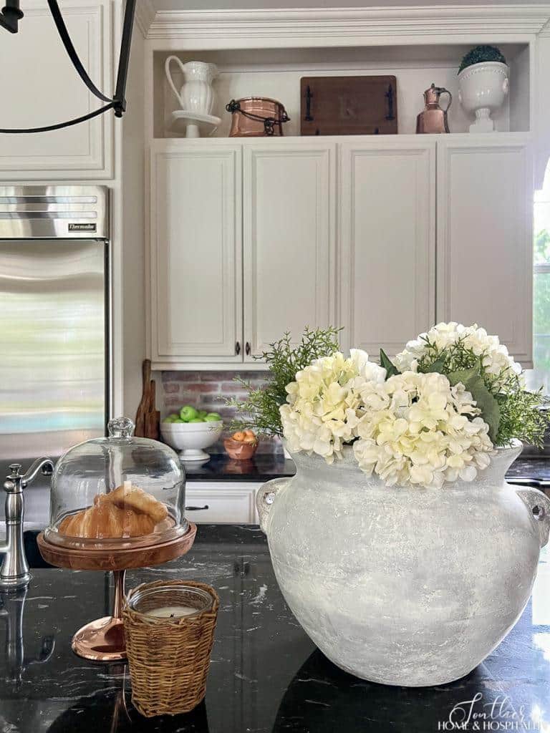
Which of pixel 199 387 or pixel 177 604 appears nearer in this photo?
pixel 177 604

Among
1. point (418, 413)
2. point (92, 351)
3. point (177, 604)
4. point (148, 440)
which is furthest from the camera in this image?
point (92, 351)

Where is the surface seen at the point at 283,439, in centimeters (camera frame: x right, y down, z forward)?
(1, 10, 83)

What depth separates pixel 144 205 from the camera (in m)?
2.78

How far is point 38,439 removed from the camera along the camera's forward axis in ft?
7.88

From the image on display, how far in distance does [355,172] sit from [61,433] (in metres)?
1.65

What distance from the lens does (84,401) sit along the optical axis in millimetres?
2389

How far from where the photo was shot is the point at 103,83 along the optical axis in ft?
7.97

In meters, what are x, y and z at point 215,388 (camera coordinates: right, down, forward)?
(-0.29, 0.11, 3.10)

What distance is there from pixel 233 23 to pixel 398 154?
943 millimetres

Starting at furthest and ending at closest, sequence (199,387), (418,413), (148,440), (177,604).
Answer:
(199,387) → (148,440) → (177,604) → (418,413)

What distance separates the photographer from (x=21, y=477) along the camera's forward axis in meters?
1.17

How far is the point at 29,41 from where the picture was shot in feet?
7.97

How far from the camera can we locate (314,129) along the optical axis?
284 centimetres

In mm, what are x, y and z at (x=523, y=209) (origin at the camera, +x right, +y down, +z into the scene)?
(1078, -683, 2703)

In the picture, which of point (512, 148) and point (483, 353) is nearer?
point (483, 353)

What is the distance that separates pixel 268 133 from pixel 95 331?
1201 millimetres

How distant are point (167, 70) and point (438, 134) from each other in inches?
48.5

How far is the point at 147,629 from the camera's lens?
0.71 metres

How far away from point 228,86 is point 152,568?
259 centimetres

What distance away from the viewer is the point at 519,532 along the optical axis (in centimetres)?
74

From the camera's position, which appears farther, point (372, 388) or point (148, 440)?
point (148, 440)

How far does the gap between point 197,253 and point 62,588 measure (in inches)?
73.8
